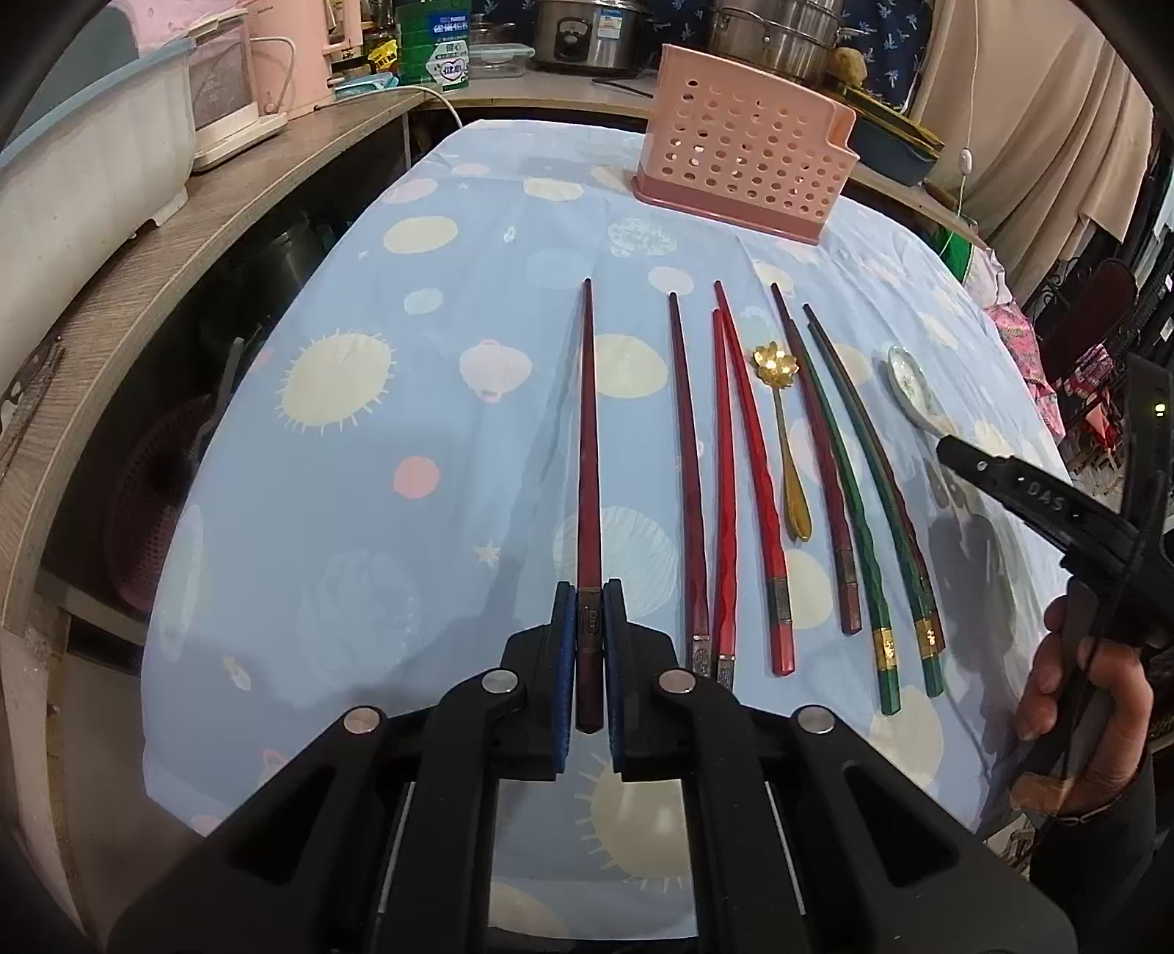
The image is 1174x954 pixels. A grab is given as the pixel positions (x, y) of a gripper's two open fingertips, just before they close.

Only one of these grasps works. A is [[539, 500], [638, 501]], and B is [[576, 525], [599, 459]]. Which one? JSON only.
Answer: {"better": "A", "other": "slips"}

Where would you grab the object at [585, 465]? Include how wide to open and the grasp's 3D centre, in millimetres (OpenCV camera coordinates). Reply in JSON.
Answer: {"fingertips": [[517, 482], [656, 480]], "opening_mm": 57, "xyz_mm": [0, 2, 182]}

